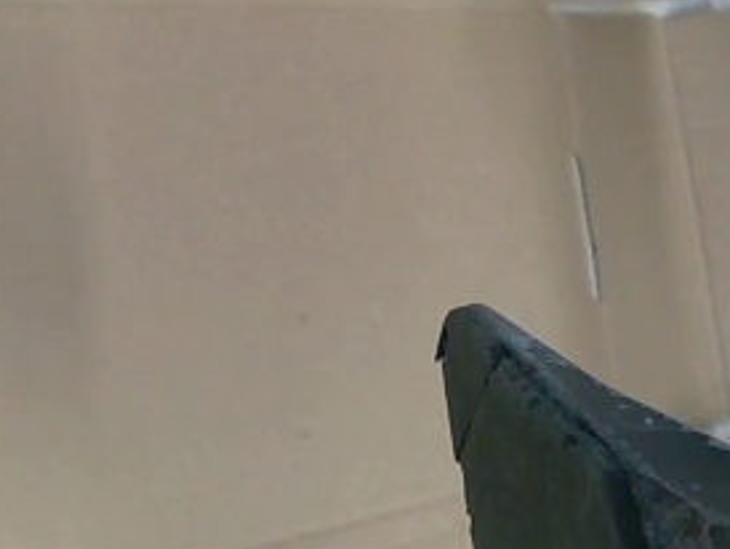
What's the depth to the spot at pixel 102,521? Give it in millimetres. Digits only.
311
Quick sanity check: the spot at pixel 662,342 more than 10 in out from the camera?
yes
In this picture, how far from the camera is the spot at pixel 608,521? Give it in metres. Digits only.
0.096
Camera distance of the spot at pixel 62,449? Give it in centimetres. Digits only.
30.5
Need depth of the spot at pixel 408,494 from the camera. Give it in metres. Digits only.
0.374
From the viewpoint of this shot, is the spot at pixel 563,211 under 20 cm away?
no
